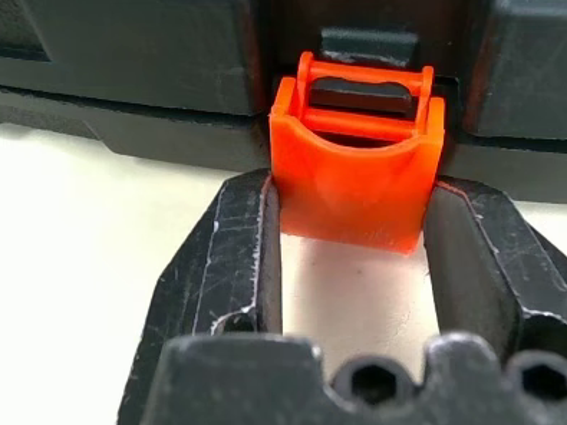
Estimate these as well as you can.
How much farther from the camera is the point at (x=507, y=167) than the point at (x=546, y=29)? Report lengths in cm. 3.2 cm
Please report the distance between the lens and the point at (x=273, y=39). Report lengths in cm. 9.1 cm
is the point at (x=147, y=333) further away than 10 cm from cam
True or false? false
